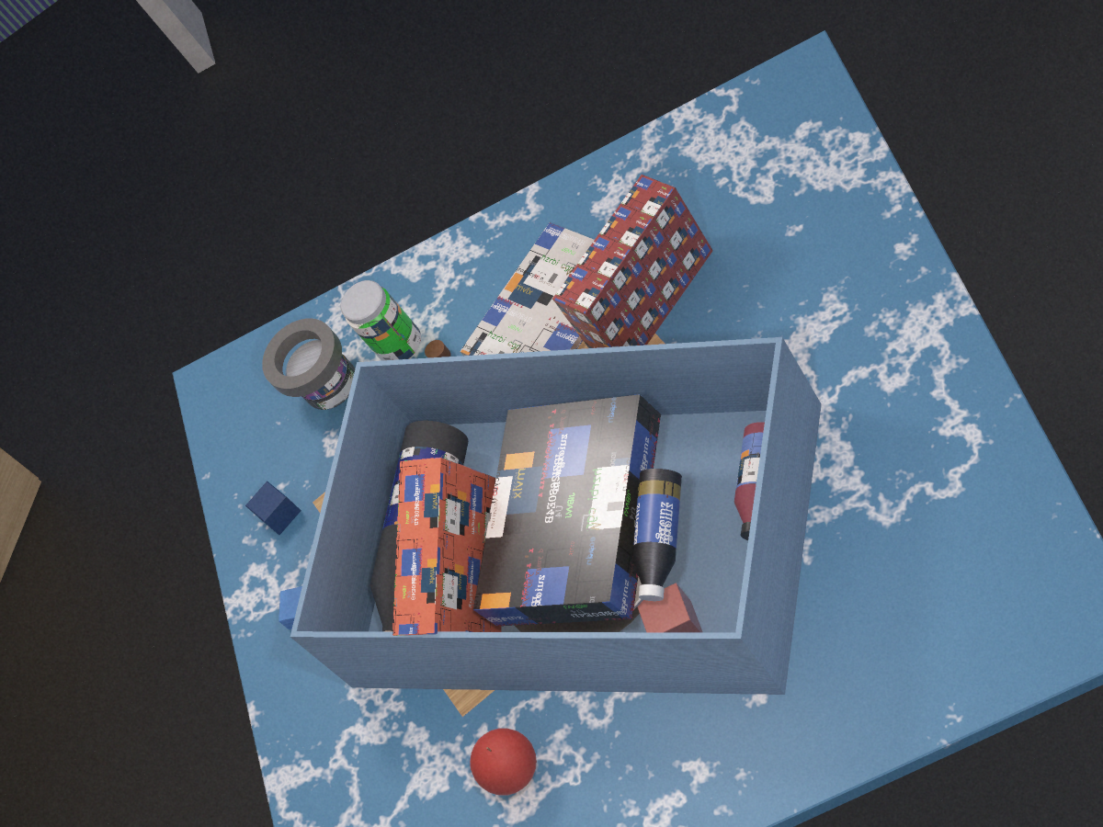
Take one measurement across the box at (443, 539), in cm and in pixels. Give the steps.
Actual span ≈ 21.4 cm
Edges: (440, 457), (447, 631)
Span in pixels = √((447 - 440)² + (631 - 457)²) = 174 px
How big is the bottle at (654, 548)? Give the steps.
Actual span ≈ 16.2 cm
Edges: (650, 600), (661, 468)
Span in pixels = √((661 - 650)² + (600 - 468)²) = 132 px
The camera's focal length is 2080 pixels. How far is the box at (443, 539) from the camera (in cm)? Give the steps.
Distance from the camera = focal length · actual span / span in pixels = 2080 · 21.4 / 174 = 255.8 cm
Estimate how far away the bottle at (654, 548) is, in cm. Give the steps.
Distance from the camera = focal length · actual span / span in pixels = 2080 · 16.2 / 132 = 255.3 cm
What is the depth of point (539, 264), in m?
2.969
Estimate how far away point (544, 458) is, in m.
2.631
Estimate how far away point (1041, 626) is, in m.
2.421
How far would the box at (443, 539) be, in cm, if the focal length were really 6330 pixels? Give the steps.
Distance from the camera = focal length · actual span / span in pixels = 6330 · 21.4 / 174 = 778.5 cm
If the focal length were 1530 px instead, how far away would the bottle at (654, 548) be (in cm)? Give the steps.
Distance from the camera = focal length · actual span / span in pixels = 1530 · 16.2 / 132 = 187.8 cm
